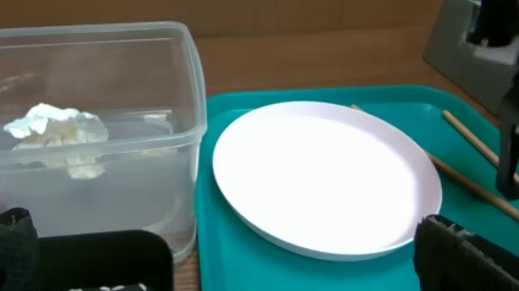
Along the approach direction, how far is the plate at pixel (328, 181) past the fingertips? No need to be exact. Don't use digits.

Twenty centimetres.

Distance the end effector must still advance to come level with the teal tray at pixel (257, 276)? No need to be exact. Don't use digits.

Eleven centimetres.

Measure the sideways offset of the teal tray from the jaws. No need to be exact. Don't use digits.

Two centimetres right.

Say whether the arm needs to shift left or right to align with the plate.

Right.

In the end effector frame, what up/down move lines me up with the teal tray? No need to be exact. Don't use digits.

Sixteen centimetres down.

